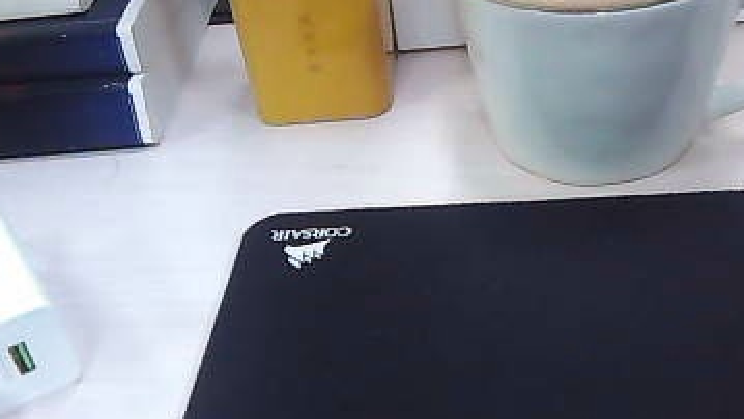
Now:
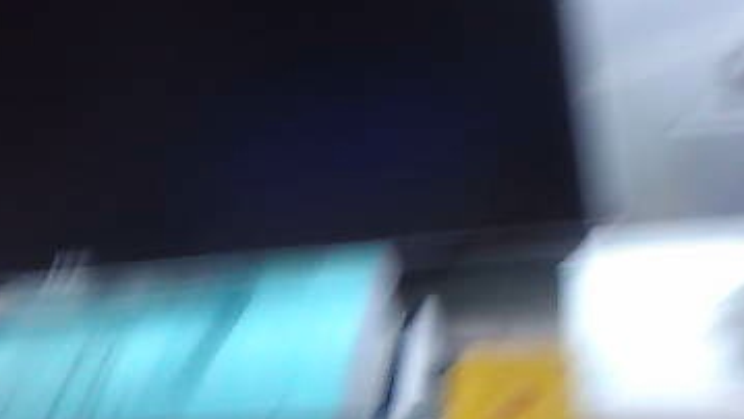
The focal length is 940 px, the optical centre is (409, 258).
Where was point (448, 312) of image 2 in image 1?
out of view
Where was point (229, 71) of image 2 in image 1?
out of view
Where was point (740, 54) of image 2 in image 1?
out of view
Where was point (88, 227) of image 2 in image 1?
out of view
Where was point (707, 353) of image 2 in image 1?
out of view
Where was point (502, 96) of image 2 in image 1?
out of view
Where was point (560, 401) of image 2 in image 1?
out of view
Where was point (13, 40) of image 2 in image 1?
out of view
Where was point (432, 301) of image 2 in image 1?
out of view
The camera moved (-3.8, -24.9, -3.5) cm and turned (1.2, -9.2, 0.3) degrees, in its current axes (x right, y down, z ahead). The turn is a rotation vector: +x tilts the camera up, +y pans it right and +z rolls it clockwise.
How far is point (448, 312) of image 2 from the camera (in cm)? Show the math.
In image 1: out of view, so can't triangulate
Depth by eye: about 66.7 cm
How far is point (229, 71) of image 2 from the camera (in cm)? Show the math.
In image 1: out of view, so can't triangulate
Depth by eye: about 37.4 cm
